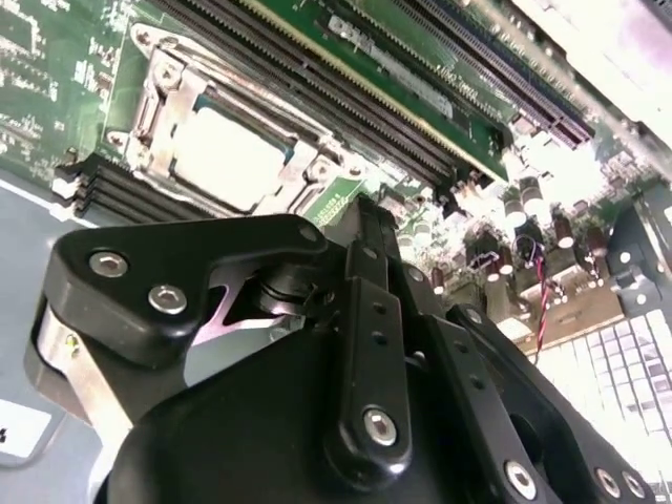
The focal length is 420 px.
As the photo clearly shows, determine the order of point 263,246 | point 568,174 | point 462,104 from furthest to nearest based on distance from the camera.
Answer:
point 568,174 > point 462,104 > point 263,246

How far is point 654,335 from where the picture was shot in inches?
6.12

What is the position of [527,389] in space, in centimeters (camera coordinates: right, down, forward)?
(4.5, 3.2, 9.6)

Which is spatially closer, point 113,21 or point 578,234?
point 113,21

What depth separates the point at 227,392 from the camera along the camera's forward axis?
0.065 metres

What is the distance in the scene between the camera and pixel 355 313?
8.5 cm

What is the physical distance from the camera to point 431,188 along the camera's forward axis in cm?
17.4

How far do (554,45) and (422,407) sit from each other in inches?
2.69

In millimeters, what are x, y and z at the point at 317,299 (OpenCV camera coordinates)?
(-4, 13, 110)

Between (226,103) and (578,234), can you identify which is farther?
(578,234)

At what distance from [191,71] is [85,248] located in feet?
0.333

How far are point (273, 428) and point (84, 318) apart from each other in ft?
0.122

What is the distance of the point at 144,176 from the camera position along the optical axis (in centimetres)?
19.6

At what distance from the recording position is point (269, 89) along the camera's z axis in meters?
0.156

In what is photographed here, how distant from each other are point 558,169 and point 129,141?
0.180 metres

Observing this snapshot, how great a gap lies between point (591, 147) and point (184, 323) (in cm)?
15.6

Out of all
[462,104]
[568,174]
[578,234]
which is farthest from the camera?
[578,234]

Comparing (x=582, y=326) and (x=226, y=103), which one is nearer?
(x=226, y=103)

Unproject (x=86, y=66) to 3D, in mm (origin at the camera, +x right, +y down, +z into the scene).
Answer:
(-98, -73, 163)

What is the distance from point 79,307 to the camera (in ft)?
0.226

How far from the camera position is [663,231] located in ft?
0.498

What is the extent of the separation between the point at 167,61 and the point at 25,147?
0.347 ft

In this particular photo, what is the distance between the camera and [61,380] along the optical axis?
7.9 cm
